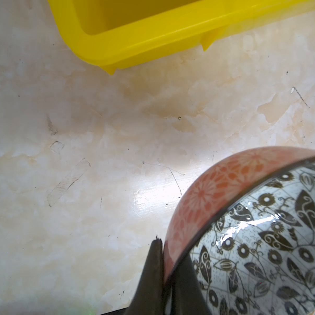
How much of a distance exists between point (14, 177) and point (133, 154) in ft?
0.452

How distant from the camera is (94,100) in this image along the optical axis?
196 millimetres

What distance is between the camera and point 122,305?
0.270 metres

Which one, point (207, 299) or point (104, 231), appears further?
point (104, 231)

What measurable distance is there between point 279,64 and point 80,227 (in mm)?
305

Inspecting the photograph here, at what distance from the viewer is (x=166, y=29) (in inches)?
3.84

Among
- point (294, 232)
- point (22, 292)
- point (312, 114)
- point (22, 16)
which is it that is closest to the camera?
point (294, 232)

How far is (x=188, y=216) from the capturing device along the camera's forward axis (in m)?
0.075

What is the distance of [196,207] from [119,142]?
151 millimetres

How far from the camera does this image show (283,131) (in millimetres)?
217

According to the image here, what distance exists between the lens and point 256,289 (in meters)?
0.120

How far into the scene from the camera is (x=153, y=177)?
0.723ft

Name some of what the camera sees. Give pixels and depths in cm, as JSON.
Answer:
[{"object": "black-and-white bowl", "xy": [293, 231], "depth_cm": 11.5}, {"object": "yellow bin", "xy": [156, 35], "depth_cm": 9.8}]

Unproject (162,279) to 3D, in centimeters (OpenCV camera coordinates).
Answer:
(0.2, 4.5, 7.2)

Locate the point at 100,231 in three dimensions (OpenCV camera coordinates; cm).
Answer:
(-7.2, 8.8, 23.2)

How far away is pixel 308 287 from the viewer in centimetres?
11.0

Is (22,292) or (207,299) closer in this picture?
(207,299)
